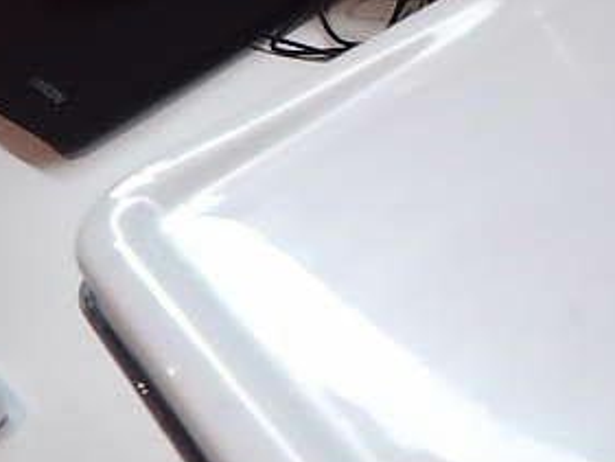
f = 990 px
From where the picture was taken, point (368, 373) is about 12.1 centimetres away.
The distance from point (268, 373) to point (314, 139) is 5.7 centimetres.
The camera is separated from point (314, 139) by 17.2 centimetres.
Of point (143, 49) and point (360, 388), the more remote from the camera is point (143, 49).
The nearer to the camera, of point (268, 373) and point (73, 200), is point (268, 373).
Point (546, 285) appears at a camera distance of 12.4 centimetres.
